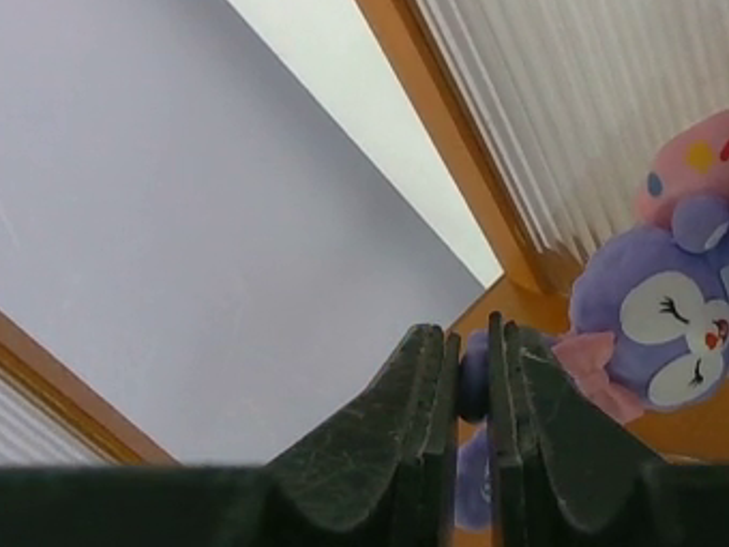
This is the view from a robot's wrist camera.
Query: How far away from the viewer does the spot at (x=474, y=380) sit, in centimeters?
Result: 10.8 cm, roughly.
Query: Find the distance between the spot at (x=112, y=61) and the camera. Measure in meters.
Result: Maybe 0.465 m.
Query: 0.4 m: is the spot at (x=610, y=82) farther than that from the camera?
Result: no
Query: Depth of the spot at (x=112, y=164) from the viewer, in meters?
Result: Estimated at 0.463 m.
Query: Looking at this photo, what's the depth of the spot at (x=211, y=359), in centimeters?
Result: Somewhere near 47.1 cm.
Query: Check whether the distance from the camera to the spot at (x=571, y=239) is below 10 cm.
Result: no
